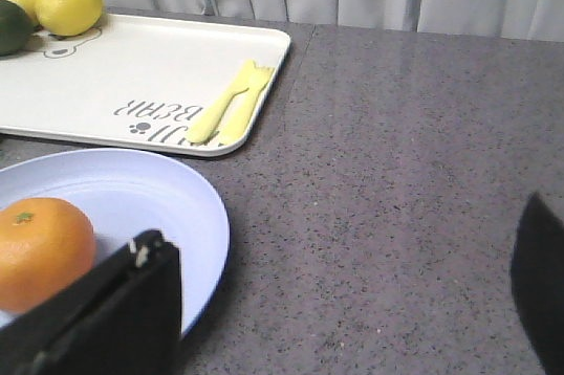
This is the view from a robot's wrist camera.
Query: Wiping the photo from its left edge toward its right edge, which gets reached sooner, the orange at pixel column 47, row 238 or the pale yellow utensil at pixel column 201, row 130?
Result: the orange
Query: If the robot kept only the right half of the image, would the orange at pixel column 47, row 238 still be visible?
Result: no
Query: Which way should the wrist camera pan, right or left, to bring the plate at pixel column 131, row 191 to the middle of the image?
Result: left
